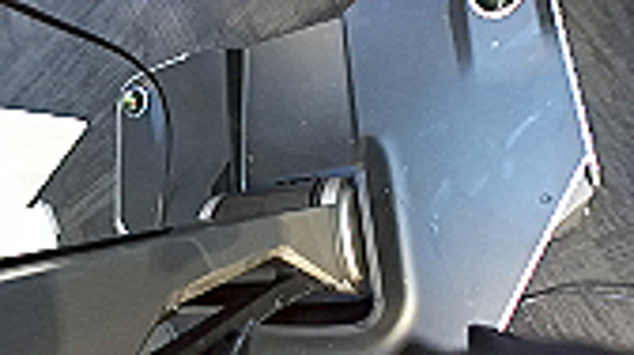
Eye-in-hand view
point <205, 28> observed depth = 20 in
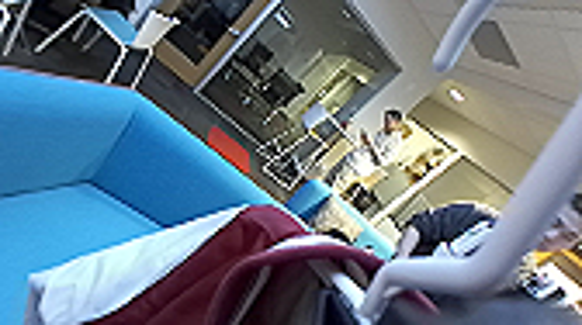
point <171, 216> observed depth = 42 in
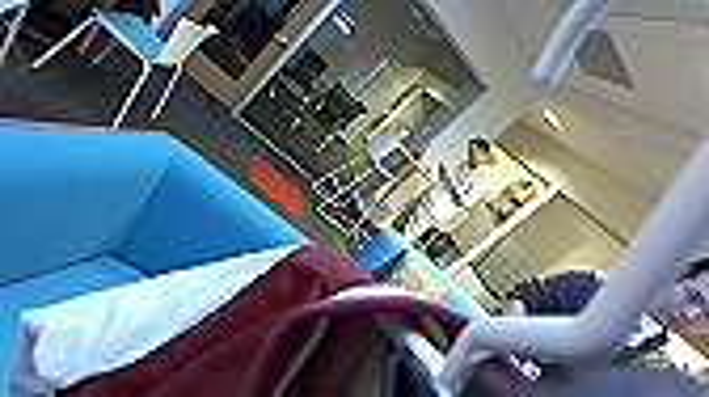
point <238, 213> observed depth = 40 in
